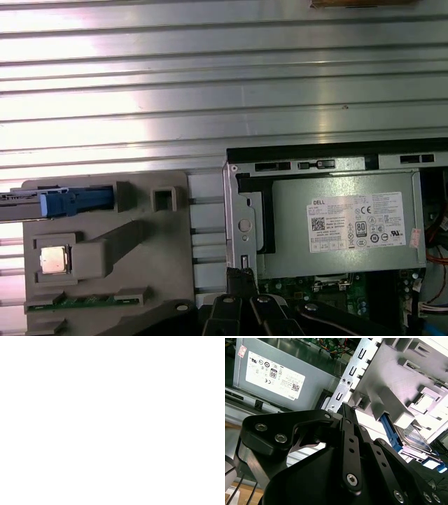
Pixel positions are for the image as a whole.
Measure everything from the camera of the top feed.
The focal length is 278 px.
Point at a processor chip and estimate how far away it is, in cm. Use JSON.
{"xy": [53, 259], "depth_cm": 34.4}
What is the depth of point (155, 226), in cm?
36.3
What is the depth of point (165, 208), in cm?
35.1
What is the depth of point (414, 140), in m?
0.210
